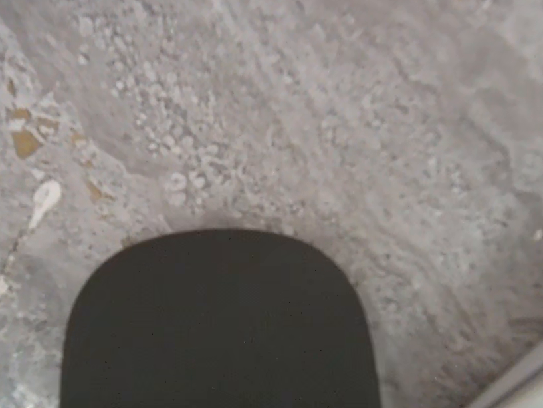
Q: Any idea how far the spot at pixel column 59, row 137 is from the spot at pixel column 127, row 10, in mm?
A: 26 millimeters
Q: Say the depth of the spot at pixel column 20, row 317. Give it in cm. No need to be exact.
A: 8 centimeters
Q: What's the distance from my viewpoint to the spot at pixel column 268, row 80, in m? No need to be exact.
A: 0.09 meters
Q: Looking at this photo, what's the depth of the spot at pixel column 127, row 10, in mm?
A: 88 millimeters
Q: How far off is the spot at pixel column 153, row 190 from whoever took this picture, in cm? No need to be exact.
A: 9 centimeters
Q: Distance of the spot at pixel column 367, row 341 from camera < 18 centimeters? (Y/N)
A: Y
